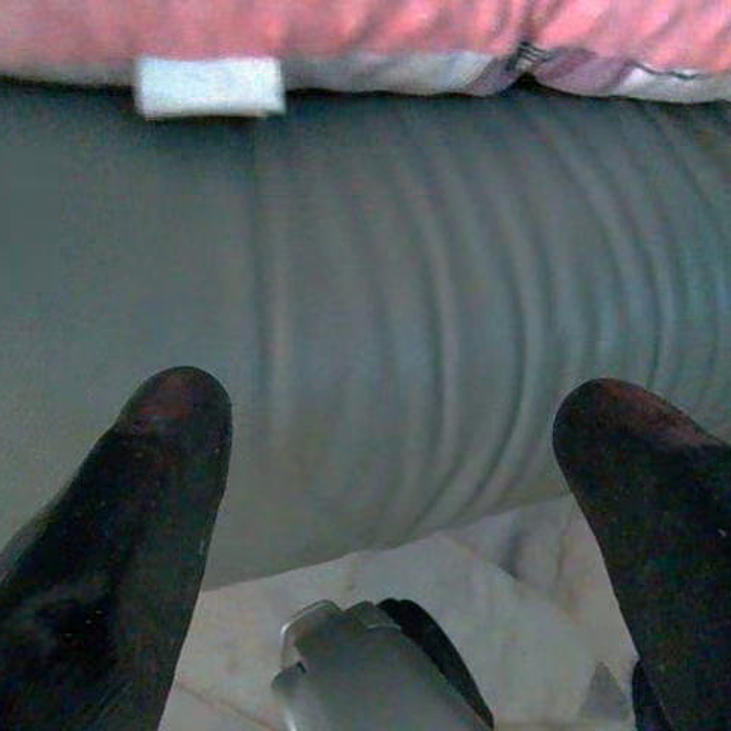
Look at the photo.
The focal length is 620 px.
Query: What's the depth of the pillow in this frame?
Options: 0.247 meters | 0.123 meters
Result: 0.247 meters
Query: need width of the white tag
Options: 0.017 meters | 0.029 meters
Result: 0.017 meters
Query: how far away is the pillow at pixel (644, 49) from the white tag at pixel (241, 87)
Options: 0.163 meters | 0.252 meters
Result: 0.163 meters
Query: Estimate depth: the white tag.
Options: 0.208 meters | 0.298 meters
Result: 0.208 meters
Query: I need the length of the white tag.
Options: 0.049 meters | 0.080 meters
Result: 0.049 meters
